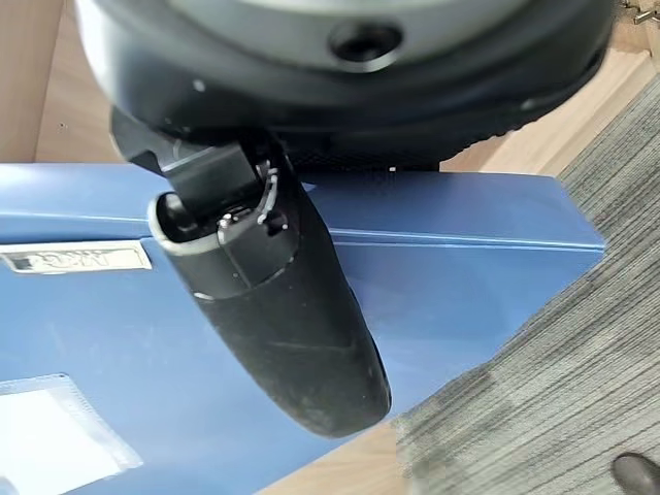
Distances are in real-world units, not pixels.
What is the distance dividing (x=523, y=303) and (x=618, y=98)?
0.637 meters

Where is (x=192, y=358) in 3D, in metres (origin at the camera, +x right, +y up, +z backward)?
(-0.050, -0.036, -0.114)

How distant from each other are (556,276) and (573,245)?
0.039ft

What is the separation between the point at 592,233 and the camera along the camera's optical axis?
0.318ft

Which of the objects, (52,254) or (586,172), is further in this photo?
(586,172)

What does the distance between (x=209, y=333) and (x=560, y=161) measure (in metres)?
0.678

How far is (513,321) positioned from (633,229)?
2.005 feet

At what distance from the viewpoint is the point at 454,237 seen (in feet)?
0.286

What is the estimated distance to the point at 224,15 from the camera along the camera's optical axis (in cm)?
3.9

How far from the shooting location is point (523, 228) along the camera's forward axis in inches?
3.68

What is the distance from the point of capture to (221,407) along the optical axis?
14.2 cm

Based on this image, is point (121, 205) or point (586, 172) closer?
point (121, 205)

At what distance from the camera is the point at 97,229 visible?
76 mm

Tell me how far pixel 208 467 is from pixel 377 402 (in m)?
0.161

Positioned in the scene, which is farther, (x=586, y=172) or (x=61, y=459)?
(x=586, y=172)

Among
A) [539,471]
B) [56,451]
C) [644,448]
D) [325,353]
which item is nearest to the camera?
[325,353]

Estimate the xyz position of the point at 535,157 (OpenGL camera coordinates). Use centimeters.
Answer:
(38.6, 18.8, -58.7)

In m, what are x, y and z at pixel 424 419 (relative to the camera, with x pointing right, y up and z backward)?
(0.239, -0.404, -0.787)

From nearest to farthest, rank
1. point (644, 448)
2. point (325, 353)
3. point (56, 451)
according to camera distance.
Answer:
point (325, 353), point (56, 451), point (644, 448)

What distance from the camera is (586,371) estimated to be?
54.7cm

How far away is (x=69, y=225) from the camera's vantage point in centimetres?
7.5

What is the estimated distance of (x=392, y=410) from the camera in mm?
163

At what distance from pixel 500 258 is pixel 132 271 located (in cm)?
10.4
